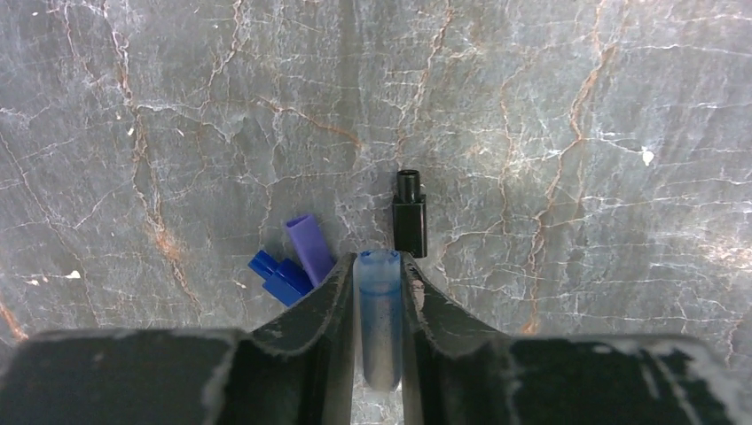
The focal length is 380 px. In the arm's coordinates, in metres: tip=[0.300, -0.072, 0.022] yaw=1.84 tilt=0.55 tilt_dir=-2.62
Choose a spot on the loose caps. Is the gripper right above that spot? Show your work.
Loose caps: pixel (310, 250)
Spot straight below the gripper: (381, 247)
Offset right in the image: about -0.029 m
Offset up in the image: about 0.001 m
Image right, in the arm's axes = (cos(yaw), sin(yaw)) = (cos(1.84), sin(1.84)) = (-0.266, 0.964)
Image up, in the arm's axes = (-sin(yaw), cos(yaw)) = (-0.964, -0.266)
Move = offset right * image right + offset up * image up = -0.029 * (-0.266, 0.964) + 0.001 * (-0.964, -0.266) = (0.007, -0.028) m
Goal = tip + move = (0.300, -0.072) + (0.007, -0.028) = (0.307, -0.100) m
Distance to move = sqrt(0.007^2 + (-0.028)^2) = 0.029 m
Lined up (within 0.02 m)? 0.029 >= 0.02, so no
